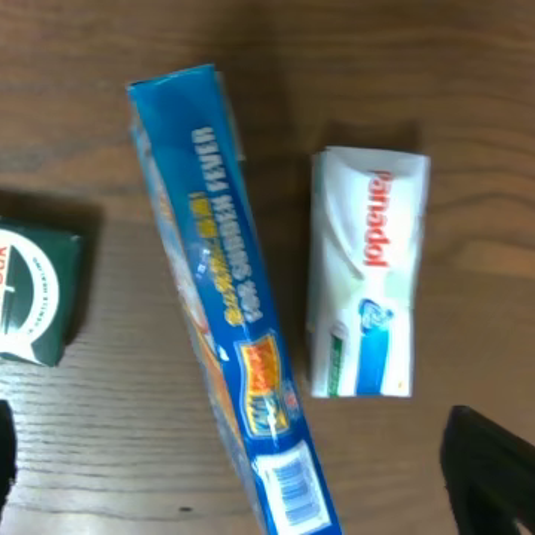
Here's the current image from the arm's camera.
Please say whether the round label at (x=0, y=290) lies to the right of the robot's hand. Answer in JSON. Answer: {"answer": false}
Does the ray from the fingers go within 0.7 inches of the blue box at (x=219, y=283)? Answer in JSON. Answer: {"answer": true}
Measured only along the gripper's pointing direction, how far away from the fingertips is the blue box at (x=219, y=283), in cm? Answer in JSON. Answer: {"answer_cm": 5.6}
